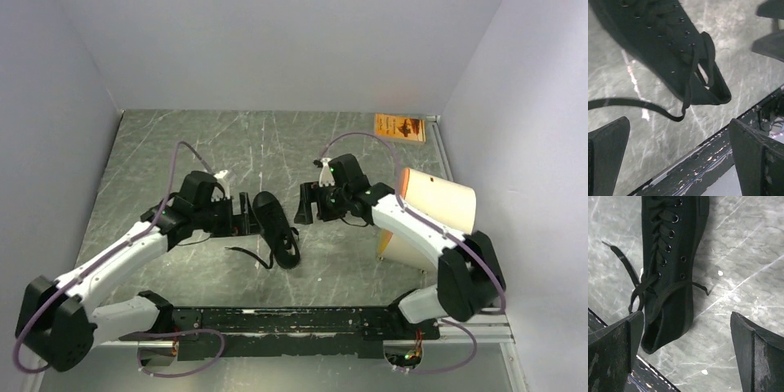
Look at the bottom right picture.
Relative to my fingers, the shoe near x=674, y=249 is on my left.
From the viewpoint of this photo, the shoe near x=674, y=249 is 195 mm away.
